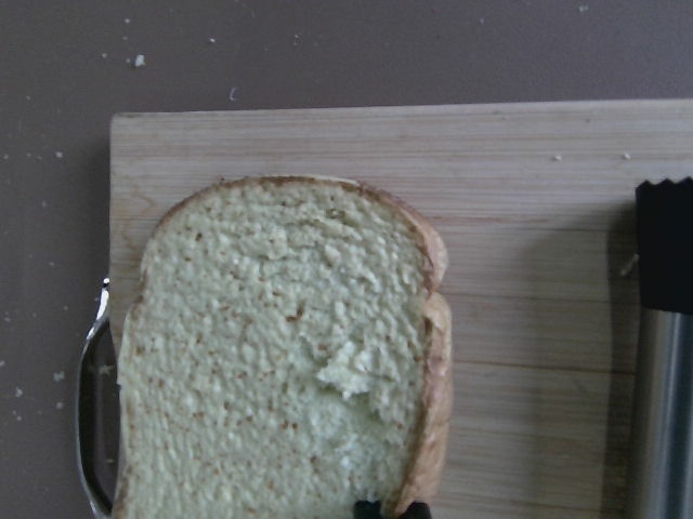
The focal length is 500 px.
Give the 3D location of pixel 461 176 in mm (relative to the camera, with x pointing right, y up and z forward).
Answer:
(38, 27, 167)

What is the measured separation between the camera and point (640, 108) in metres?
0.157

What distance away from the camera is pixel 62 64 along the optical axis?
0.216m

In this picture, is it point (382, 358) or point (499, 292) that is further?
point (499, 292)

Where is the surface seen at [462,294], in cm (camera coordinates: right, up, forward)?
(3.9, -1.2, 16.6)

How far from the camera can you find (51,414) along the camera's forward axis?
0.721ft

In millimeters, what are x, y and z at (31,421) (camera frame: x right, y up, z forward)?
(-140, -73, 222)

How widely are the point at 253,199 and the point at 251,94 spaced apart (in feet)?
0.211

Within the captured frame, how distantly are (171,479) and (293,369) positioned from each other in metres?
0.056

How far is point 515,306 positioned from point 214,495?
0.114 m

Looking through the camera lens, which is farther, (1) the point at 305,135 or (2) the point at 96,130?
(2) the point at 96,130

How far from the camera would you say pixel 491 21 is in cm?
18.2

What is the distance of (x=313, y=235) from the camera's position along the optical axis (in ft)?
0.501

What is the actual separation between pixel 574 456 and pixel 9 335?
235 millimetres

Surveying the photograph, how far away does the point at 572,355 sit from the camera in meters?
0.161

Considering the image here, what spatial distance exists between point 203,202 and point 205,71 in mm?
73

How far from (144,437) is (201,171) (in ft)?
0.311

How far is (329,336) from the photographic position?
0.150 meters

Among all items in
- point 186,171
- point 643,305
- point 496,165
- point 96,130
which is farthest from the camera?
point 96,130

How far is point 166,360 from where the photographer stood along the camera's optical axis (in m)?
0.164

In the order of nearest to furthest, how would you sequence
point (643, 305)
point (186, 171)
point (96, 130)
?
point (643, 305) < point (186, 171) < point (96, 130)

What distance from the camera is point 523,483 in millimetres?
164

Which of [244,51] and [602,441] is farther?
[244,51]
